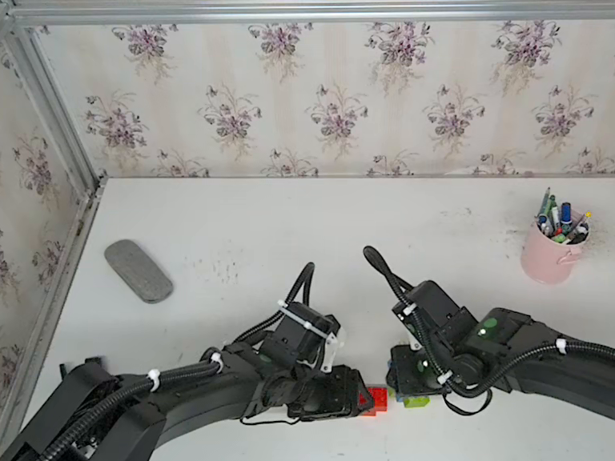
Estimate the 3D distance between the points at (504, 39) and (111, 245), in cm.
80.4
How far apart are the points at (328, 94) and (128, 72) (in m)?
0.366
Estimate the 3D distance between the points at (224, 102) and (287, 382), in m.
0.638
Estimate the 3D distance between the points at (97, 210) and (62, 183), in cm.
8.7
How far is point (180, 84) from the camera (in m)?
1.093
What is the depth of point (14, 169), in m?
1.007
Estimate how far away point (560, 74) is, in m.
1.092
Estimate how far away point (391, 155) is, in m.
1.229
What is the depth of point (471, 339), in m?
0.629
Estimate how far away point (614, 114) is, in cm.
115.5
